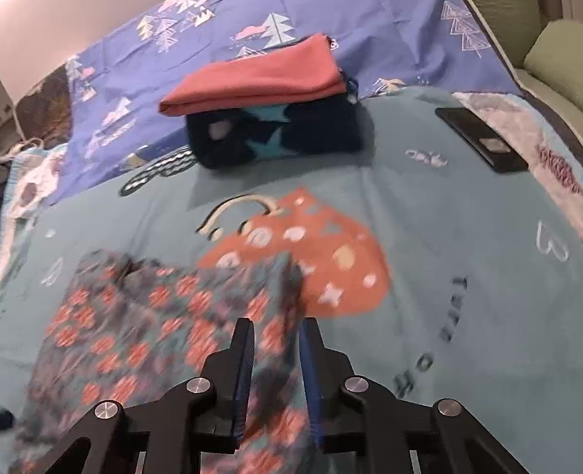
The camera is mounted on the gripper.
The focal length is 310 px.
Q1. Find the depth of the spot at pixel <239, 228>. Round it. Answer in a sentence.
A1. The distance between the lens and the spot at pixel <239, 228> is 25 centimetres.

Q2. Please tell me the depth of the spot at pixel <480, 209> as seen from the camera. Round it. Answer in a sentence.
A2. In this image, the depth of the spot at pixel <480, 209> is roughly 24 centimetres.

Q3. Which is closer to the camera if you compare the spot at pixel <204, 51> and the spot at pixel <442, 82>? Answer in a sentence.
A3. Between the spot at pixel <204, 51> and the spot at pixel <442, 82>, the one more in the foreground is the spot at pixel <442, 82>.

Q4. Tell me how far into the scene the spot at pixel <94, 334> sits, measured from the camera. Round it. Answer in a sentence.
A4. The camera sees the spot at pixel <94, 334> at a depth of 18 centimetres.

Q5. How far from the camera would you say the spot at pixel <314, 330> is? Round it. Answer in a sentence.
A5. In this image, the depth of the spot at pixel <314, 330> is roughly 10 centimetres.

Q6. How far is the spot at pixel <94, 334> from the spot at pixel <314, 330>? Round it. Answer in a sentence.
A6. distance from the spot at pixel <94, 334> to the spot at pixel <314, 330> is roughly 17 centimetres

